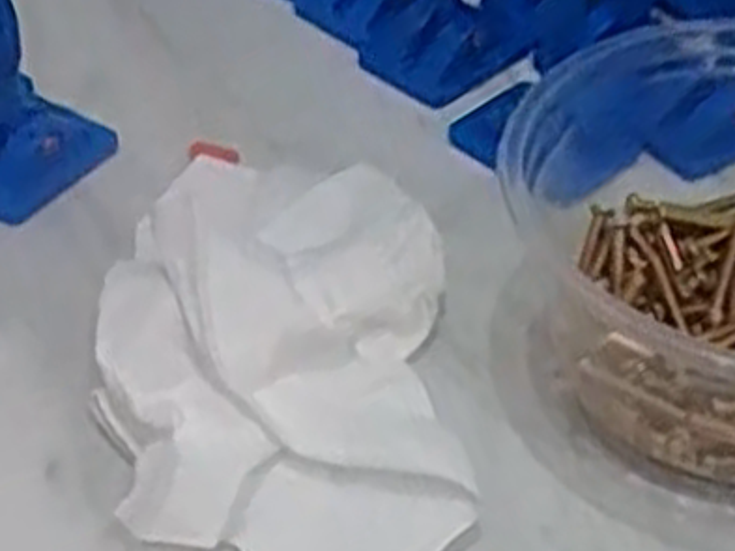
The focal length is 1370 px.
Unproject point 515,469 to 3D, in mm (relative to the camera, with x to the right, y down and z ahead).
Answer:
(33, 43, 305)

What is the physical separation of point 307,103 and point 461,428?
5.04 inches

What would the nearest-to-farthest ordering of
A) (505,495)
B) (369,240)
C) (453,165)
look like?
(505,495) → (369,240) → (453,165)

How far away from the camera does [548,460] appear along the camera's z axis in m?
0.309

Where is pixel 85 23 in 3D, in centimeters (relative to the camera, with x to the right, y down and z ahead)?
(-8.9, -7.9, 43.5)

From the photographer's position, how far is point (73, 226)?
365mm

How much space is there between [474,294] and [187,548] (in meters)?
0.106

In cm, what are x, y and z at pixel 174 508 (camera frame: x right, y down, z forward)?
(-4.0, 4.9, 28.1)

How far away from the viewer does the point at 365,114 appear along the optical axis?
394mm

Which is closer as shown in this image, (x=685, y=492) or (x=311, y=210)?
(x=685, y=492)

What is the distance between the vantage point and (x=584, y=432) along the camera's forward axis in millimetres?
317

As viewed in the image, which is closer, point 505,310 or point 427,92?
point 505,310

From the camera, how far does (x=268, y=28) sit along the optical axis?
0.425 metres

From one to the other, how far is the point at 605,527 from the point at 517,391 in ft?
0.133

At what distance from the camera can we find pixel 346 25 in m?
0.426

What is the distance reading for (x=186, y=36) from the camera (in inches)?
17.09

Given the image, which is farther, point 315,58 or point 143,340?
point 315,58

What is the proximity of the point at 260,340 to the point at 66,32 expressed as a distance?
0.169 metres

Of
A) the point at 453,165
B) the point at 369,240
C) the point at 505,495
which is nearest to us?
the point at 505,495

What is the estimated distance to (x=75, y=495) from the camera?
0.986 ft

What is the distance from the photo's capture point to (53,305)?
1.115ft
